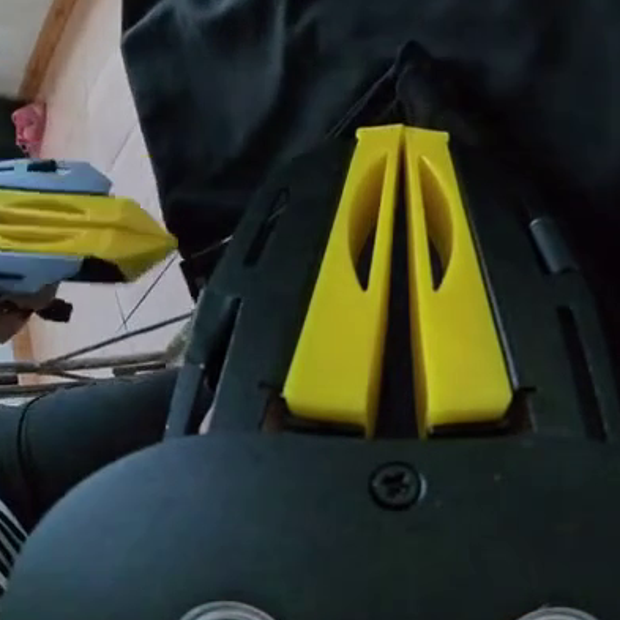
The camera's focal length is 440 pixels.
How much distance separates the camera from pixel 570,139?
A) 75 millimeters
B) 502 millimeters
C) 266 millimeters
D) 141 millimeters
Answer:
D)
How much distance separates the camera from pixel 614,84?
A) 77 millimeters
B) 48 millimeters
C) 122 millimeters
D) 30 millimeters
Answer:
C)
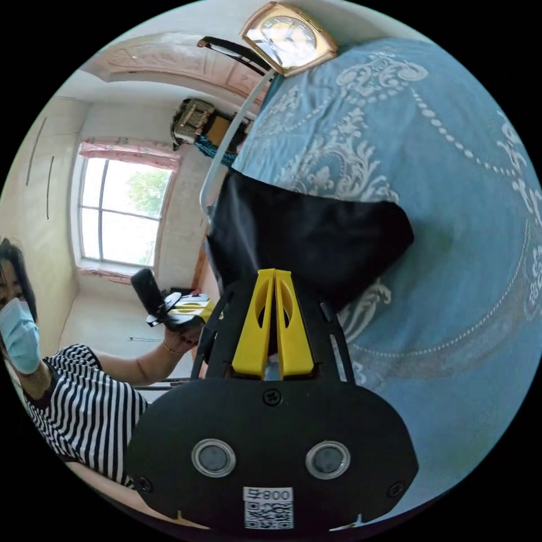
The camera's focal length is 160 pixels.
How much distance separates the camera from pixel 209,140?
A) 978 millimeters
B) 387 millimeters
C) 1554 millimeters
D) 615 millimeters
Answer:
C)
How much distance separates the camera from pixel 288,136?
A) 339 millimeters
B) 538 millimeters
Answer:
A)
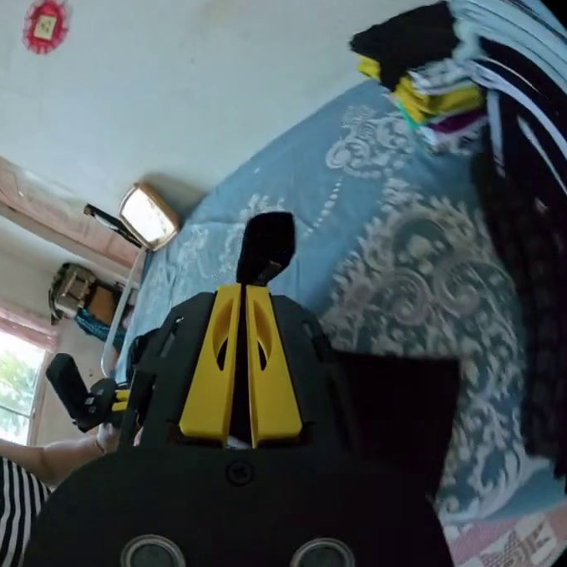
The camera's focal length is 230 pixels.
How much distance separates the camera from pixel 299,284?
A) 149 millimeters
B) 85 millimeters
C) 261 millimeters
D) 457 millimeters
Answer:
D)
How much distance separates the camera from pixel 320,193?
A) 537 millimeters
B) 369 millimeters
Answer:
A)
